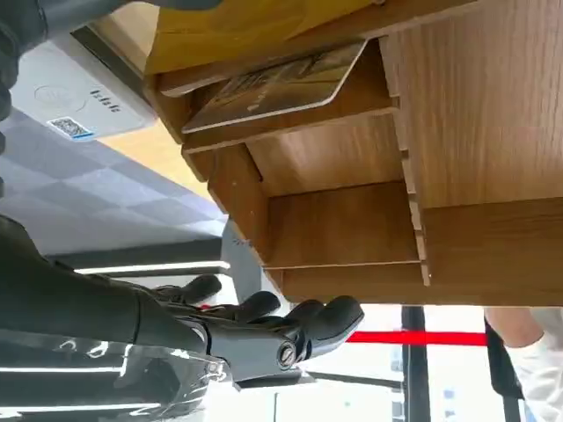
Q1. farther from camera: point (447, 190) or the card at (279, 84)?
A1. Point (447, 190)

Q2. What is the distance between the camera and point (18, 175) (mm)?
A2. 2345 millimetres

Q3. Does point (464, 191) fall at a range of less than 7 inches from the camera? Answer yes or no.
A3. No

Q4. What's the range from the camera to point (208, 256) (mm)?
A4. 3559 millimetres

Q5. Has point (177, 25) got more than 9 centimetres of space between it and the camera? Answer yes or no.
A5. Yes

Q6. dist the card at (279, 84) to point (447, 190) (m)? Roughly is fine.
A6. 0.15 metres

